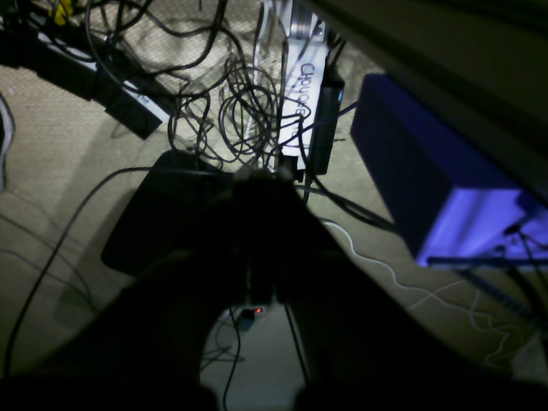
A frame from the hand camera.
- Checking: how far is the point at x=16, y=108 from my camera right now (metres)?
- Close to 0.631 metres.
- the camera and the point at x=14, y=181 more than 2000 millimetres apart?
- No.
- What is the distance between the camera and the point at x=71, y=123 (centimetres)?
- It's roughly 65.3 centimetres from the lens.
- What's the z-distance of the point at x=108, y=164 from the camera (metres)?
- I'd estimate 0.705 metres.
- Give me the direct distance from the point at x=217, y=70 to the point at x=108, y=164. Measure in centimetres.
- 32.7 centimetres
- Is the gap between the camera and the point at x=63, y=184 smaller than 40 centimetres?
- No.
